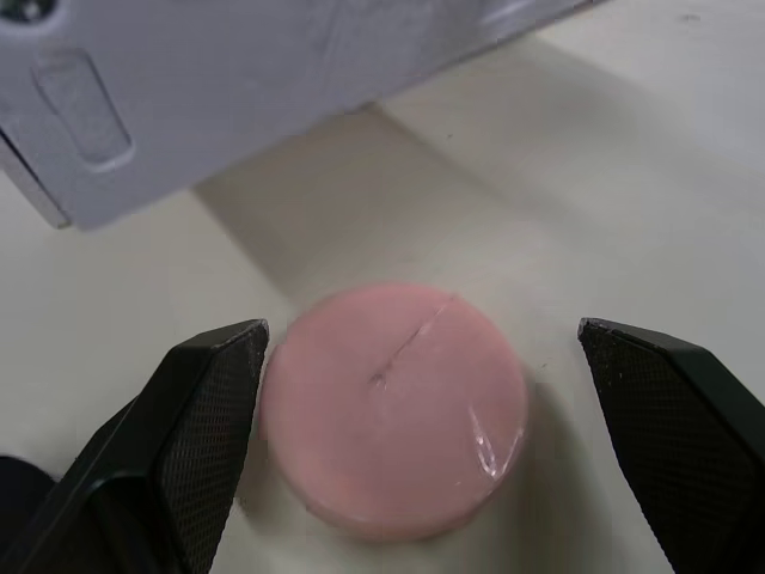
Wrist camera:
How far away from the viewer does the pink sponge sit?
9.7 cm
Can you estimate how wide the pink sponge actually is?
5.3 cm
